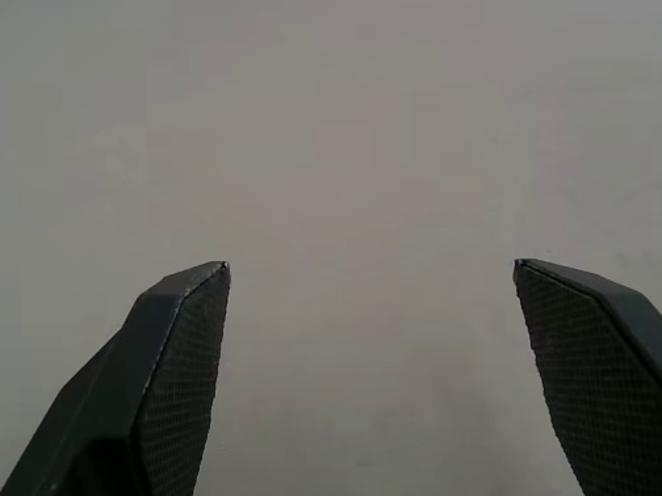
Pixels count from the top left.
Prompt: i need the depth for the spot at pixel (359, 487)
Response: 0.117 metres

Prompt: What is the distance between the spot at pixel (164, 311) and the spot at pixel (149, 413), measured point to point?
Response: 0.015 metres

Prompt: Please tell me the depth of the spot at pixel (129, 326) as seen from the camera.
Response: 0.070 metres

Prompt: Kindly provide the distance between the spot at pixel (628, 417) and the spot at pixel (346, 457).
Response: 0.069 metres

